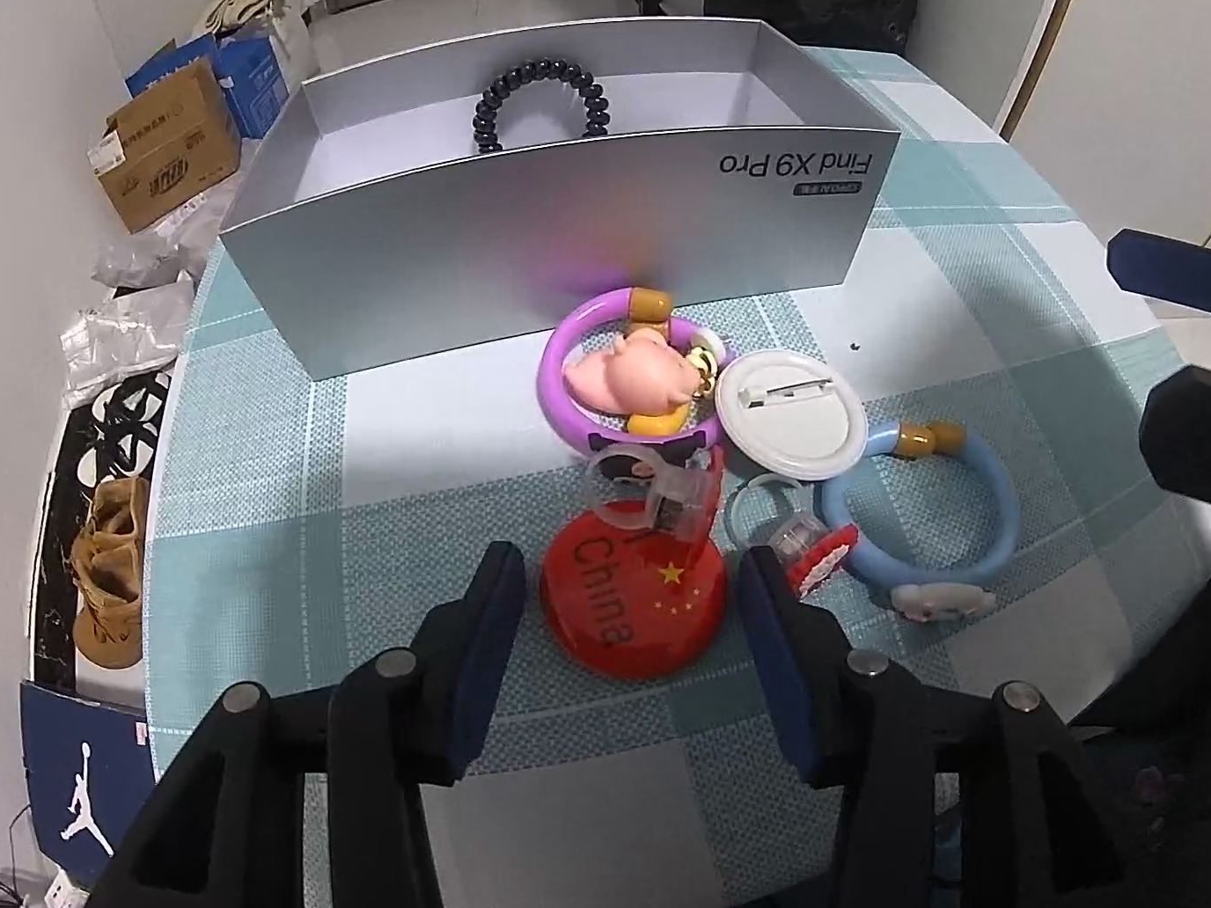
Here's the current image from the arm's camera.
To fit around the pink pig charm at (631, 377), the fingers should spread 26mm.
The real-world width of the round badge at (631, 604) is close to 39mm.
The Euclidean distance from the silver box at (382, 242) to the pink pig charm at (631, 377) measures 70mm.
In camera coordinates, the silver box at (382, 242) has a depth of 116mm.
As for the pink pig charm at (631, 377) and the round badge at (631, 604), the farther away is the pink pig charm.
